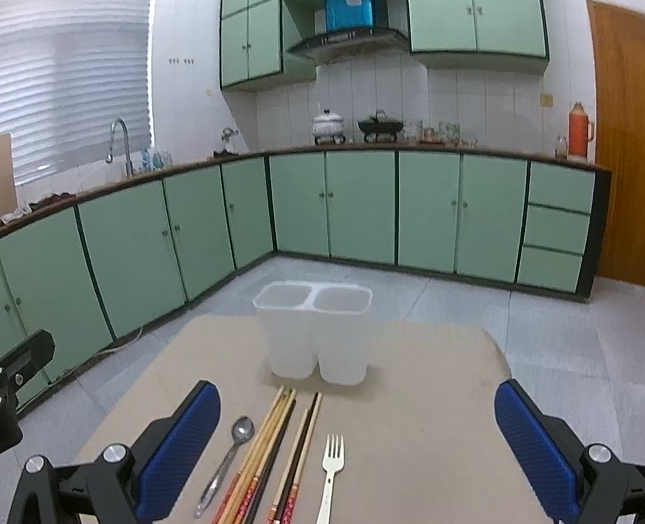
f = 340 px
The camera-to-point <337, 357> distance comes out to 42 centimeters.
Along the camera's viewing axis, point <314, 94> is 245 centimeters out.
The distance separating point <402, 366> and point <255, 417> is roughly 22 centimeters.
